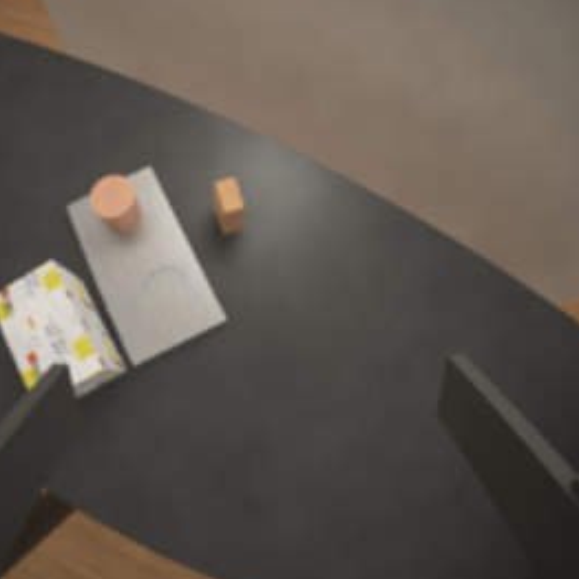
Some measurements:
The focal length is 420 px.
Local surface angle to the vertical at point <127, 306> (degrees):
90
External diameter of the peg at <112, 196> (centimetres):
5
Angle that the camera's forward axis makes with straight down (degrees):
15
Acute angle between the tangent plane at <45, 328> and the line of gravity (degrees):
90
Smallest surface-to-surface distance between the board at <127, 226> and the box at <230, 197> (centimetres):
4
